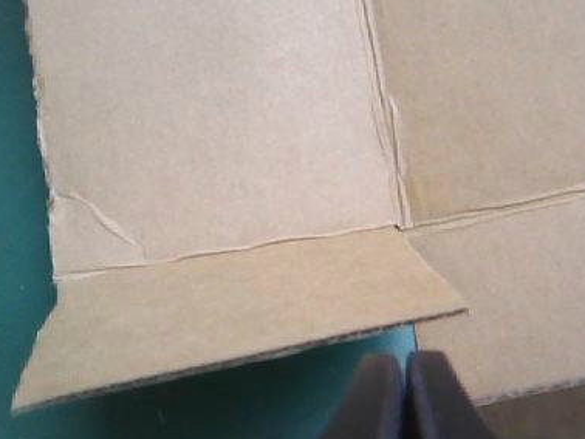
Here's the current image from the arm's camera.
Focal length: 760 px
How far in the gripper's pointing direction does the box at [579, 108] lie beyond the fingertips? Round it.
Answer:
approximately 15 centimeters
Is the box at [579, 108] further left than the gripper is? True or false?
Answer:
false
